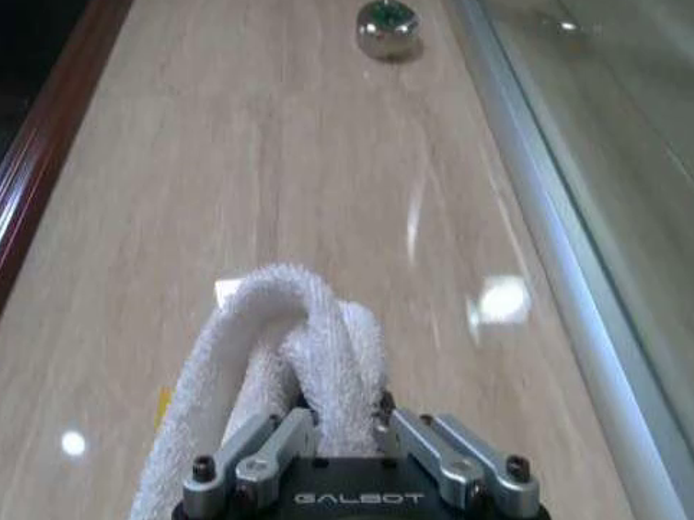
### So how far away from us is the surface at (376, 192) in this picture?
It's about 48.1 cm away.

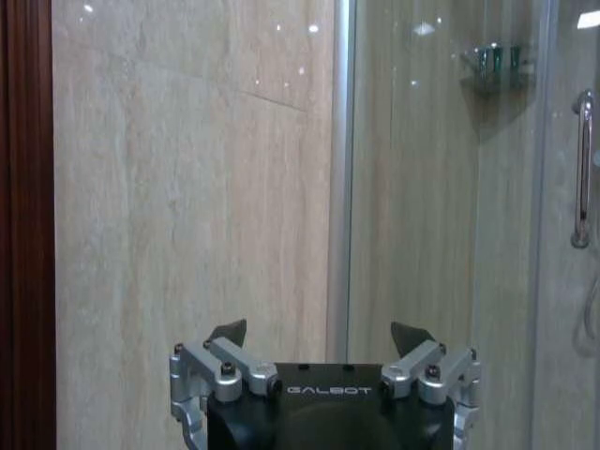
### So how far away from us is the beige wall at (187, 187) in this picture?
It's about 47.8 cm away.

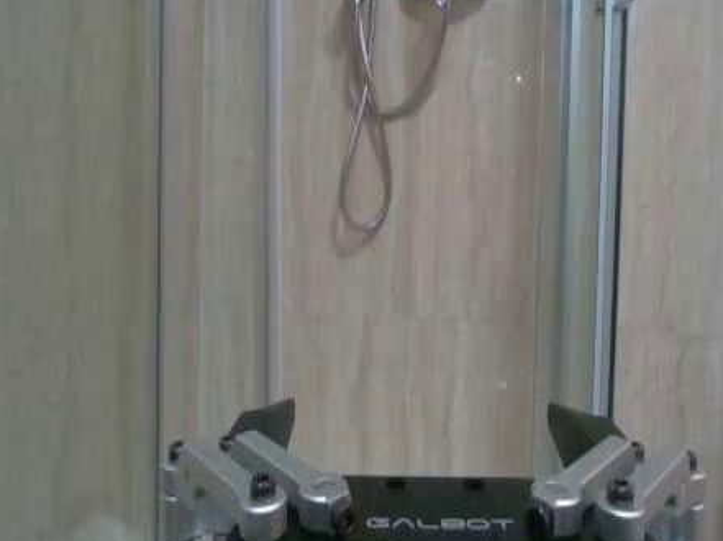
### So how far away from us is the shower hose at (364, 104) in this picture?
It's about 103.2 cm away.

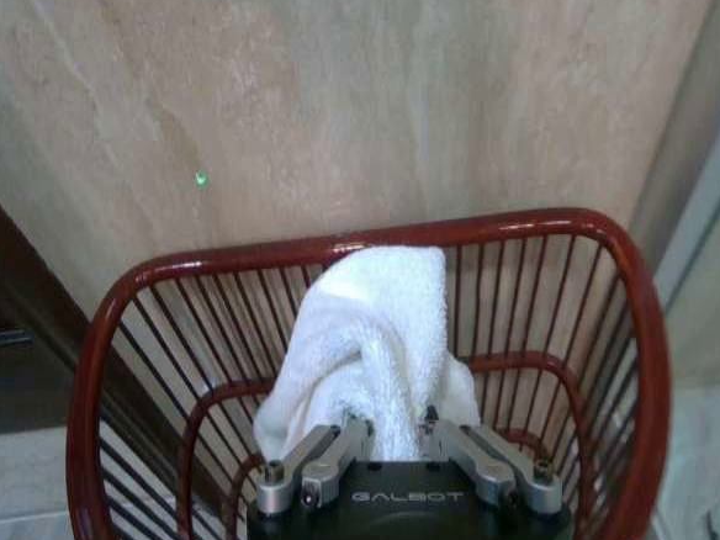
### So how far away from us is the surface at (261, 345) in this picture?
It's about 34.5 cm away.

